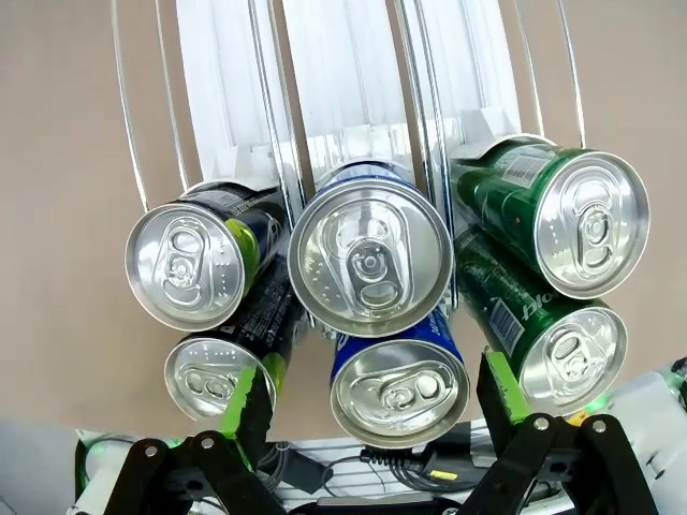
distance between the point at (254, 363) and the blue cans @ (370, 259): 69 millimeters
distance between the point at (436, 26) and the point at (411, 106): 57 millimeters
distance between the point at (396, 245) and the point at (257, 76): 172 millimeters
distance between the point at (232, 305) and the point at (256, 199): 67 millimeters
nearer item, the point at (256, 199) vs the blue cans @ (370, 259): the blue cans @ (370, 259)
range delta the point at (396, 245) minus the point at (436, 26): -95 millimeters
